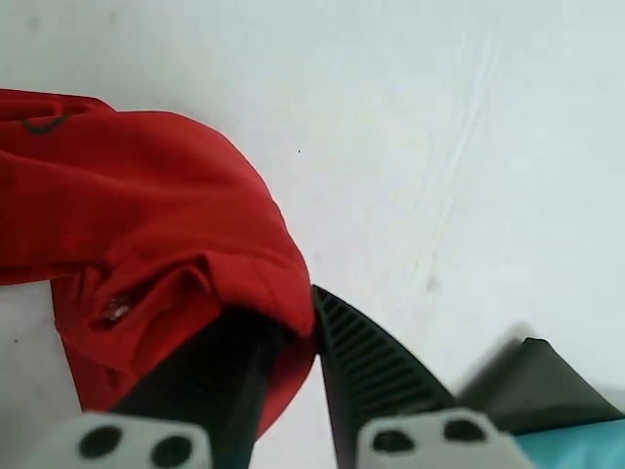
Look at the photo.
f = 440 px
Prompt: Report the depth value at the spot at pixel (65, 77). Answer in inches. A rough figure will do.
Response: 8 in

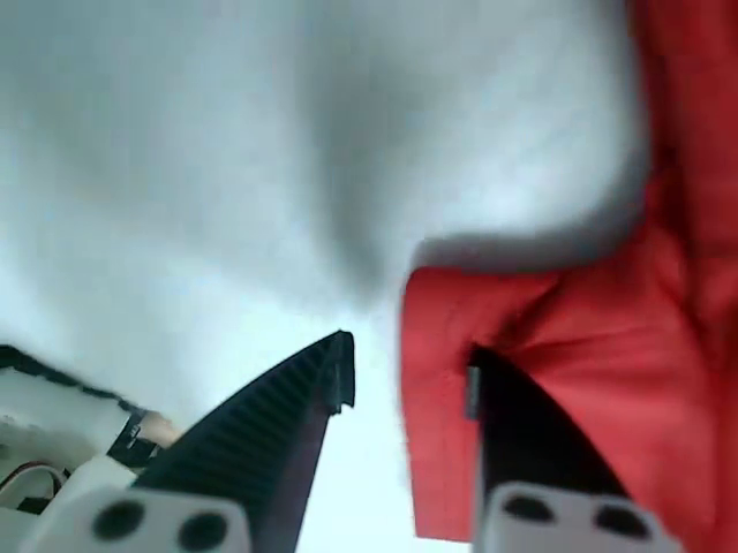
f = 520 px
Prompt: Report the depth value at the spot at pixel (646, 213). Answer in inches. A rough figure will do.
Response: 3 in

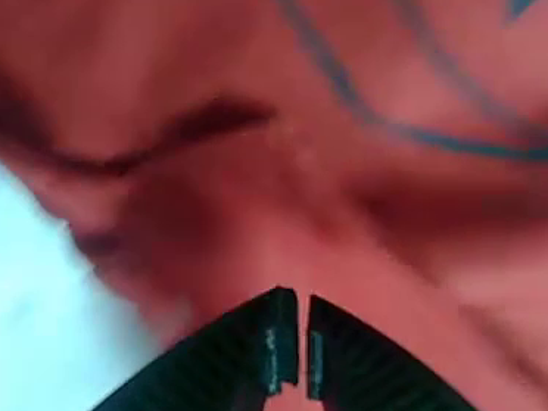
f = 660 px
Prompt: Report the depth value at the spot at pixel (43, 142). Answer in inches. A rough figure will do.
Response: 6 in

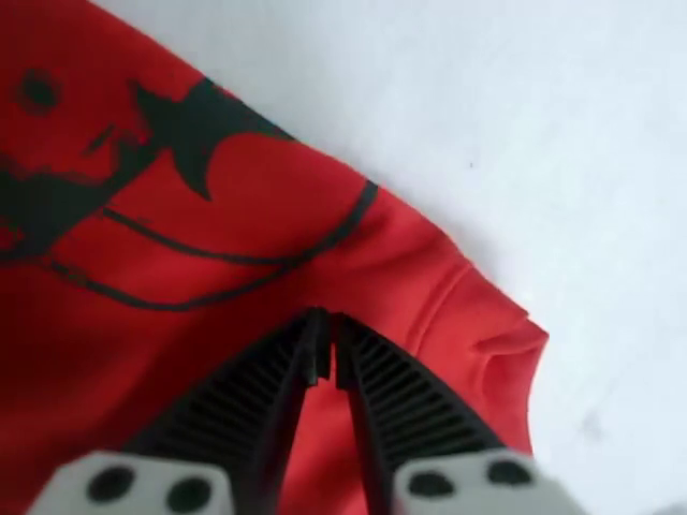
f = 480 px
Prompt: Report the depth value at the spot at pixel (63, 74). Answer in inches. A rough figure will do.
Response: 5 in

